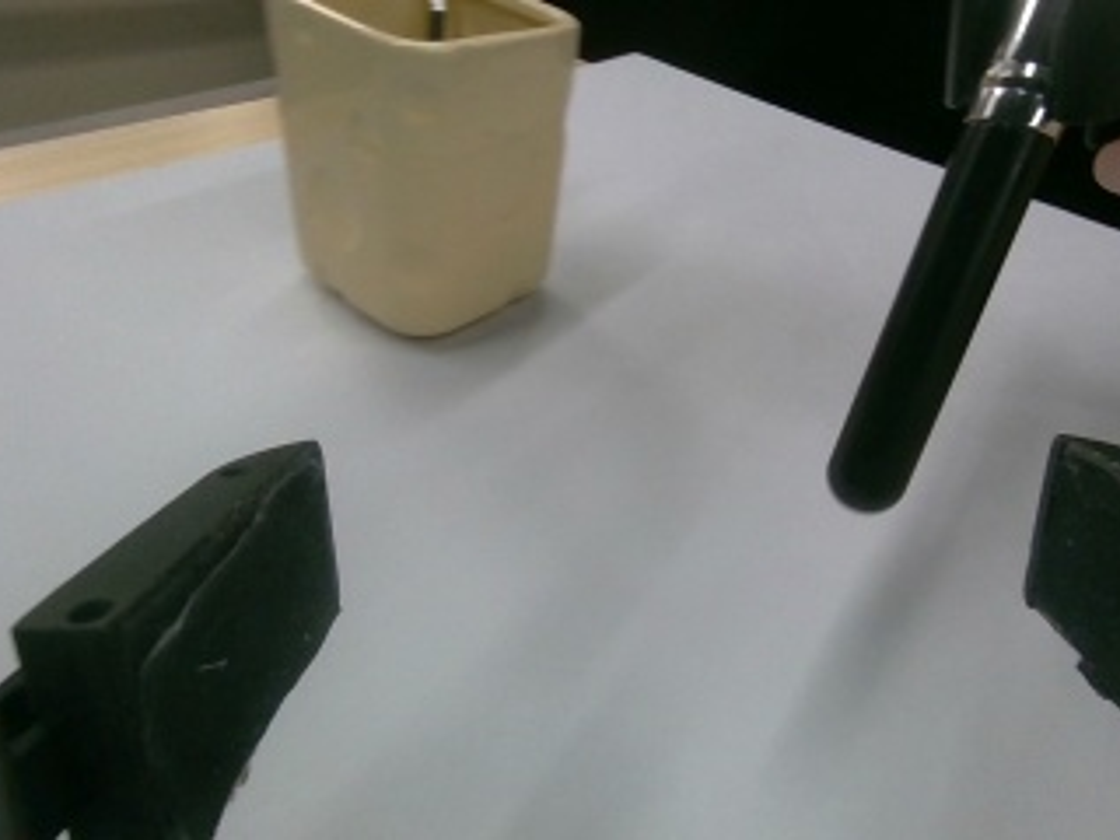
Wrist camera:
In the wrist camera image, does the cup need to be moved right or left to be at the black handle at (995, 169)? right
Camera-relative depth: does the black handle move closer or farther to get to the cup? farther
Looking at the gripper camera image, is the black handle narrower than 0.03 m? yes
